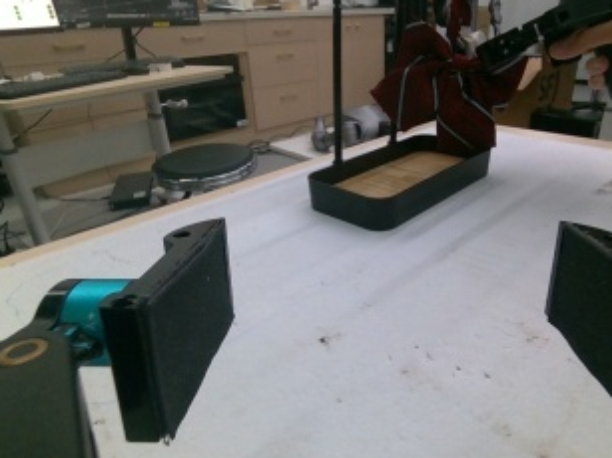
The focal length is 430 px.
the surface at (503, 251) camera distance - 31.3 cm
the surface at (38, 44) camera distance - 209.4 cm
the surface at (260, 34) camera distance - 272.7 cm
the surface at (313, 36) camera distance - 296.2 cm
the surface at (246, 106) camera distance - 284.8 cm
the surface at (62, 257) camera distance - 36.7 cm
